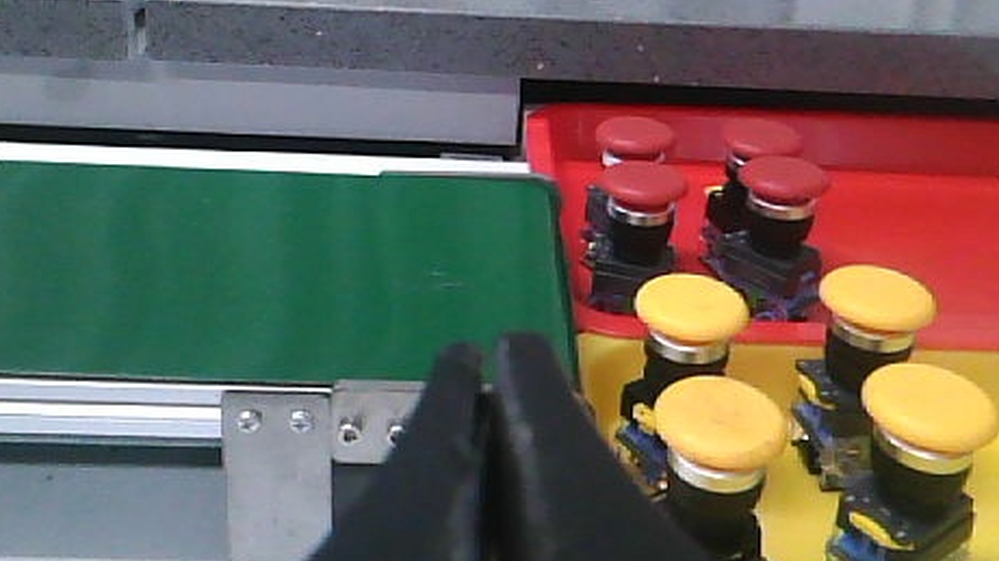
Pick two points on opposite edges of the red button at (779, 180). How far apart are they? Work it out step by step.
Actual size ≈ 3.6 cm
Endpoints: (742, 180), (828, 180)
Size in the image = 828 − 742 = 86 px
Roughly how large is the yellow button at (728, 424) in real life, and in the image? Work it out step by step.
Actual size ≈ 3.7 cm
Endpoints: (654, 412), (784, 434)
Size in the image = √((784 − 654)² + (434 − 412)²) = 132 px
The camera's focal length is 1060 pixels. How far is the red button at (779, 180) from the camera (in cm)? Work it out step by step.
Distance from the camera = focal length × actual size / size in the image = 1060 × 3.6 / 86 = 44.4 cm
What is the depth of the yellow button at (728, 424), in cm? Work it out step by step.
Distance from the camera = focal length × actual size / size in the image = 1060 × 3.7 / 132 = 29.7 cm
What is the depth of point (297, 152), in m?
0.661
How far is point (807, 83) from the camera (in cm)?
61.9
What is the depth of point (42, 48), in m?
0.616
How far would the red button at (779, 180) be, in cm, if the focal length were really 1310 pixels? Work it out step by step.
Distance from the camera = focal length × actual size / size in the image = 1310 × 3.6 / 86 = 54.8 cm
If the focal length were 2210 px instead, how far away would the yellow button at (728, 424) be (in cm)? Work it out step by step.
Distance from the camera = focal length × actual size / size in the image = 2210 × 3.7 / 132 = 61.9 cm
